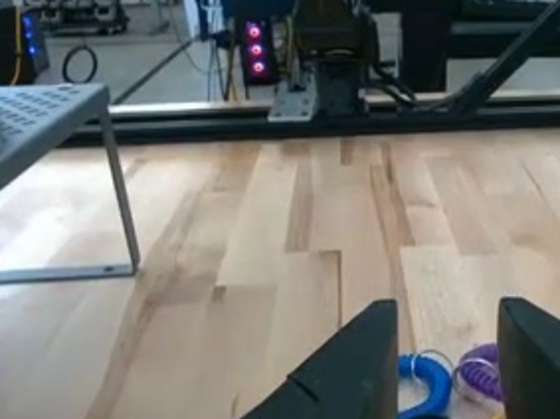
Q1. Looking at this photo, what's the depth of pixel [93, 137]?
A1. 78.4 centimeters

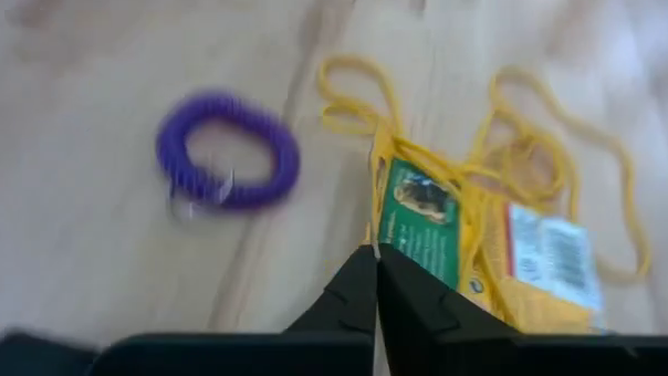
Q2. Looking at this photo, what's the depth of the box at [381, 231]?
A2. 13.7 centimeters

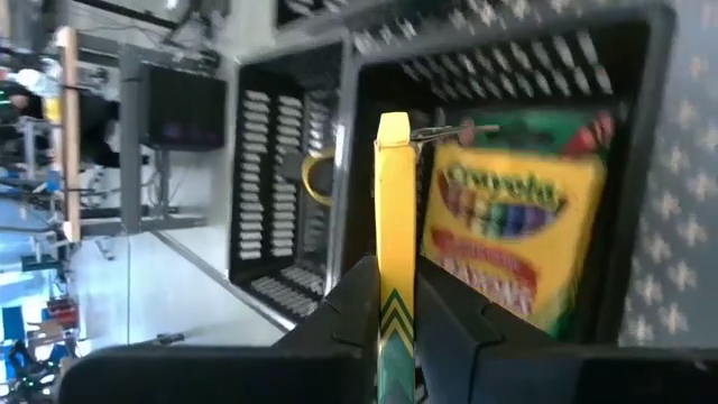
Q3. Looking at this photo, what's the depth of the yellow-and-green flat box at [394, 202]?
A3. 9.0 centimeters

